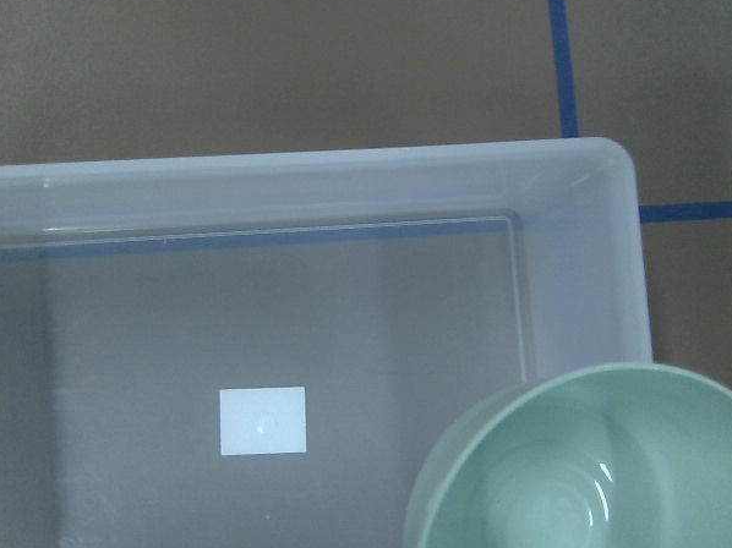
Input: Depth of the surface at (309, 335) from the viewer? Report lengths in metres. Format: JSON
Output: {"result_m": 0.310}
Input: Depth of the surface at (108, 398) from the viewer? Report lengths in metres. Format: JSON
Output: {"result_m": 0.301}
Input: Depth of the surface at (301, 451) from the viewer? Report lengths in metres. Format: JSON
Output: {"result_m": 0.304}
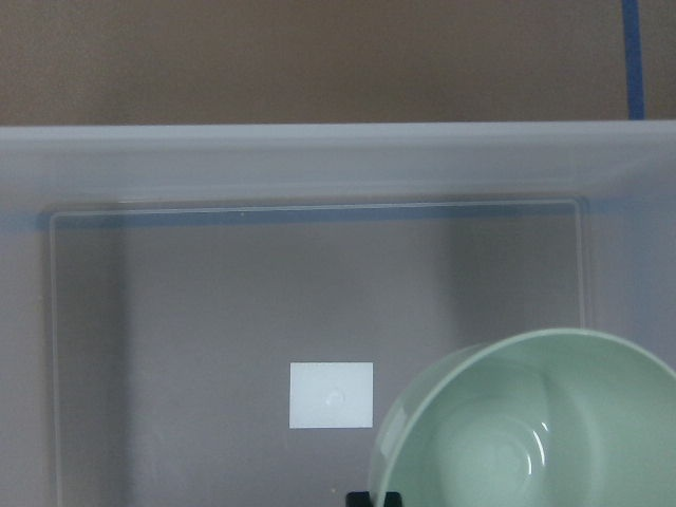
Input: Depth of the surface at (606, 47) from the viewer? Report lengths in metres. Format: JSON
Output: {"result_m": 0.288}
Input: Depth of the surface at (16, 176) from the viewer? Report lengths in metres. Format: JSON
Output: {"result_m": 0.215}
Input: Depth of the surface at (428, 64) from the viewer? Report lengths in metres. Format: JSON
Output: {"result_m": 0.279}
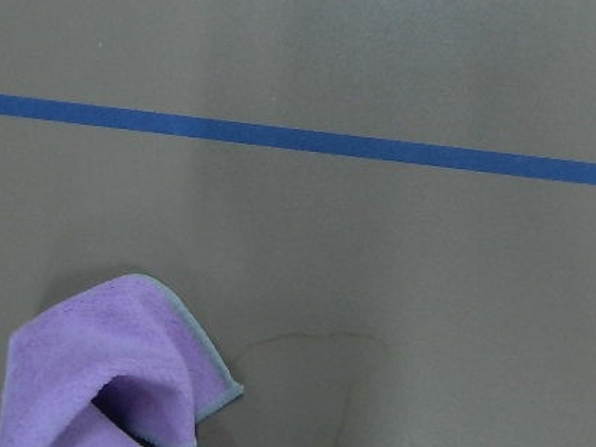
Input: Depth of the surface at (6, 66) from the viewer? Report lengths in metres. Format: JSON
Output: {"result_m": 0.336}
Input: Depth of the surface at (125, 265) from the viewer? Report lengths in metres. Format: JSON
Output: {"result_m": 0.327}
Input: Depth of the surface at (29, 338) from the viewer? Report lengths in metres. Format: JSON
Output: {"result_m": 0.278}
